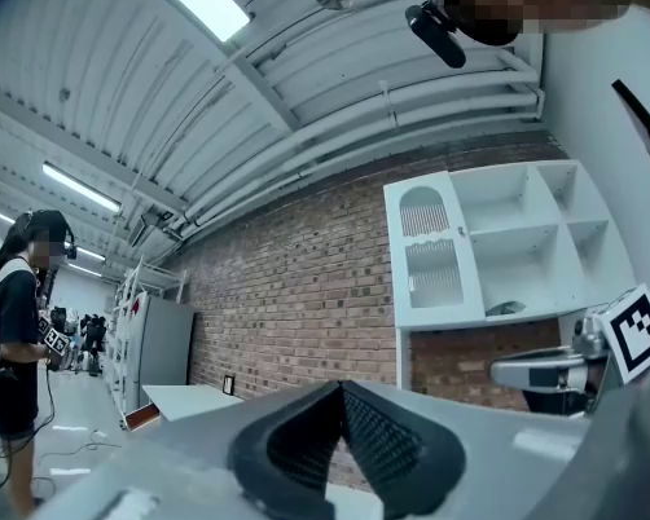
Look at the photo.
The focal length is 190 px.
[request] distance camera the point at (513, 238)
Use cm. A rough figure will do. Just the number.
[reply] 59
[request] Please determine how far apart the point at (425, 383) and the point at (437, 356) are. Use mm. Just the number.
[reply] 140
